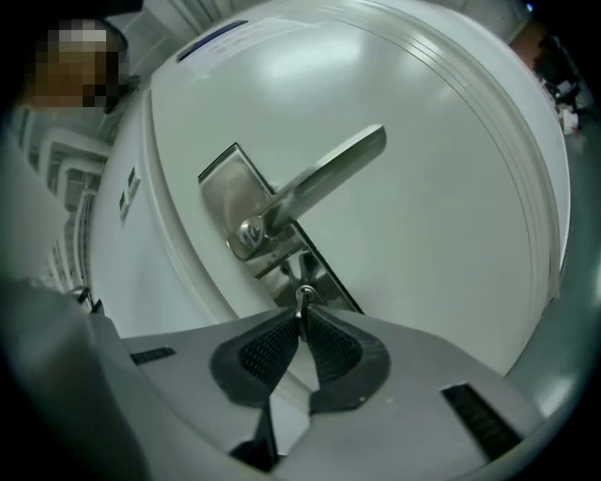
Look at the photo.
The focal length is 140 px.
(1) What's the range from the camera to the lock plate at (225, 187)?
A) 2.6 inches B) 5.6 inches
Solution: B
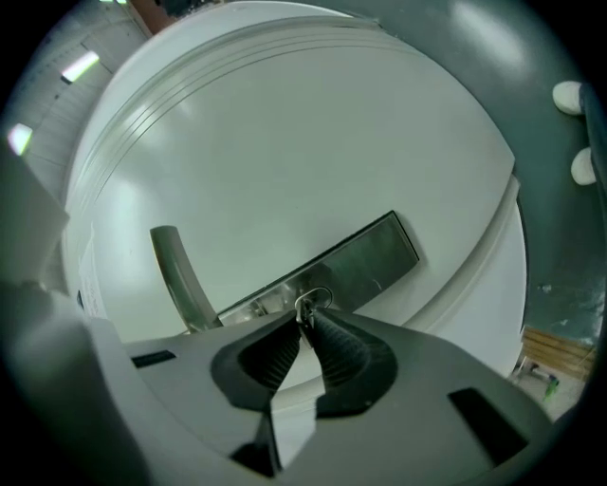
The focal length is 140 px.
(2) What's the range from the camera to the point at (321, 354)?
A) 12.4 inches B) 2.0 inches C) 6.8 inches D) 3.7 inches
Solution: D
